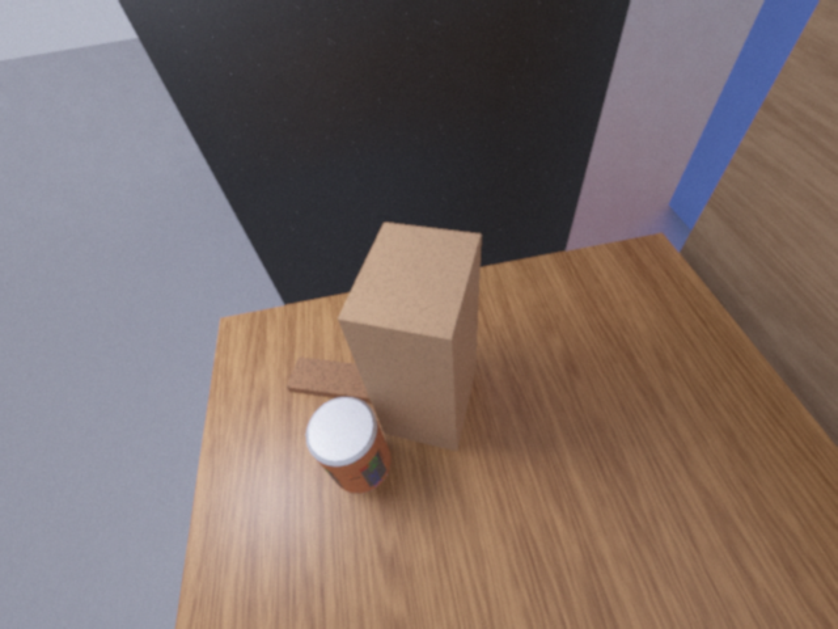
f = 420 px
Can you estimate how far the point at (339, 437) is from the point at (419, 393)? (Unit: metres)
0.094
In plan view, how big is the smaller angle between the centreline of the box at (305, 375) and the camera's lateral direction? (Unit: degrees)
11
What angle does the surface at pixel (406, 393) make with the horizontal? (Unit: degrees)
90
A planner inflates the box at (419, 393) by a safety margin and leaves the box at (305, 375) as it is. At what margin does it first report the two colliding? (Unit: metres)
0.016
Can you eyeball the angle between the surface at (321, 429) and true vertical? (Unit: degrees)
90
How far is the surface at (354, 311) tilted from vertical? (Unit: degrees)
90
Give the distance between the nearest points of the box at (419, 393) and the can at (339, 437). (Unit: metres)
0.008
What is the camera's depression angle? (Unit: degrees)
52
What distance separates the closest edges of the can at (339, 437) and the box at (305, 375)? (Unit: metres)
0.041
